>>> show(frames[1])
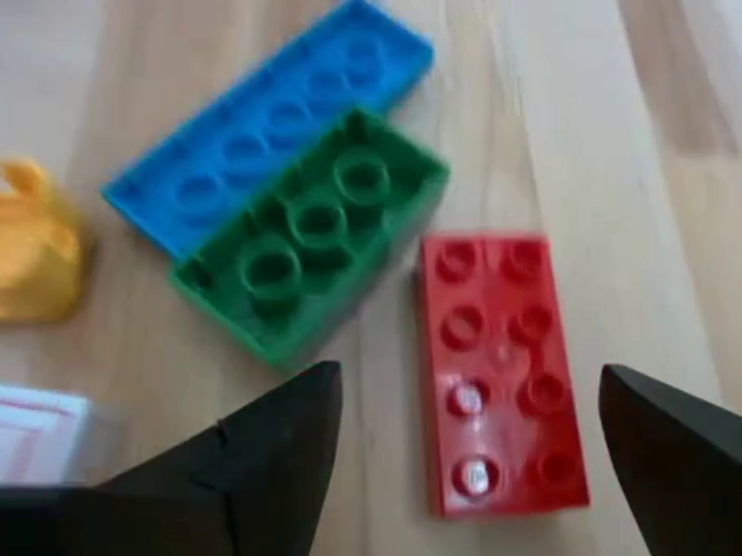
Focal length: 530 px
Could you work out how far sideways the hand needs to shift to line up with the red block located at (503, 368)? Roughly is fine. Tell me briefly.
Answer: It's 7 mm right.
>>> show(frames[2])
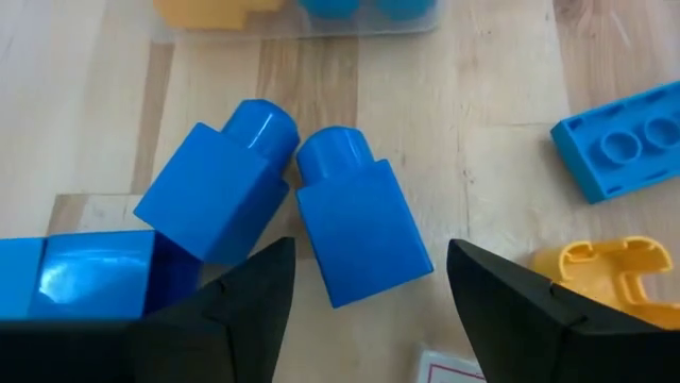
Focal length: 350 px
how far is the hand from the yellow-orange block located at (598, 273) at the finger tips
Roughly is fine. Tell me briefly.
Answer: Approximately 74 mm.
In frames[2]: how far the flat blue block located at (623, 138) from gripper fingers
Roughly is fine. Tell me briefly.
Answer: The flat blue block located at (623, 138) is 101 mm away.
